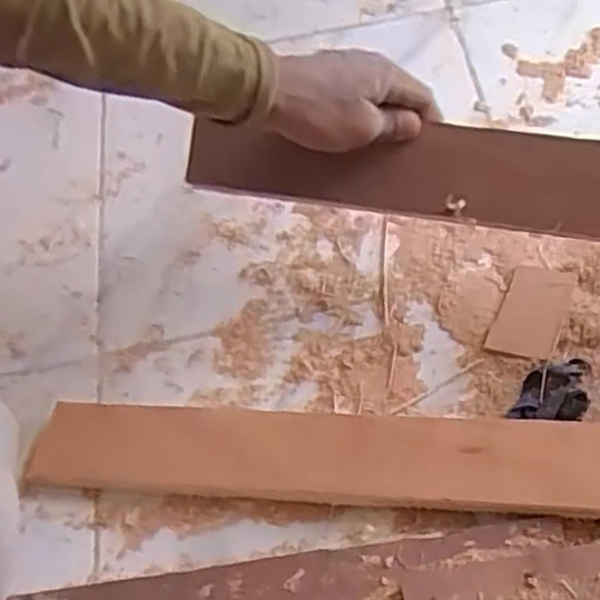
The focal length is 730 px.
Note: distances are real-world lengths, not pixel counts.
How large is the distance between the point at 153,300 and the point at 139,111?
0.27 meters

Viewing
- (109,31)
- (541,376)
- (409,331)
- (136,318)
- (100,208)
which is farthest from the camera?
(100,208)

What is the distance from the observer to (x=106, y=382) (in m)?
0.69

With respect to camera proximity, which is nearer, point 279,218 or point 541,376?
point 541,376

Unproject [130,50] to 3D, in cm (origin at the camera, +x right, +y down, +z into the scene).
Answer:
(-9.4, -14.2, 51.8)

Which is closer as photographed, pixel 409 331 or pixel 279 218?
pixel 409 331

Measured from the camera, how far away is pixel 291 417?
1.943ft

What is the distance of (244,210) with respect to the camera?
2.614ft

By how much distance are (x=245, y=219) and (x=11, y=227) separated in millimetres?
244

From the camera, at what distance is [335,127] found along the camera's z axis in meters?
0.56

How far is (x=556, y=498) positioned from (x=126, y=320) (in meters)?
0.43

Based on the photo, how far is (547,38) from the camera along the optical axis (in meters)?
0.96

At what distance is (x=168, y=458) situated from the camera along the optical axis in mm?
593

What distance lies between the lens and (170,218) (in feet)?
2.66

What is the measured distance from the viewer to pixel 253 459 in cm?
56.5

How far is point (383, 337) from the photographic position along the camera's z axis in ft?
2.14

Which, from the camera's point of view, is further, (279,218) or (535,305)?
(279,218)

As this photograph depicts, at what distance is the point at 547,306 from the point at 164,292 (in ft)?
1.17

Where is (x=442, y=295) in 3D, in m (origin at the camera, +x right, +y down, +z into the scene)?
(0.131, -0.004, 0.674)

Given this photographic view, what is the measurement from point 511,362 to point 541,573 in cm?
20.5

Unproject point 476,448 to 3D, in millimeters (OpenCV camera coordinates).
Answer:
(131, 109, 528)

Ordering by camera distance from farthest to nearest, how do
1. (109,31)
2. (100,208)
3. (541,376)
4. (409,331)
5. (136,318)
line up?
1. (100,208)
2. (136,318)
3. (409,331)
4. (541,376)
5. (109,31)

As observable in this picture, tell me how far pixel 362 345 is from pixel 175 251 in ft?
0.75
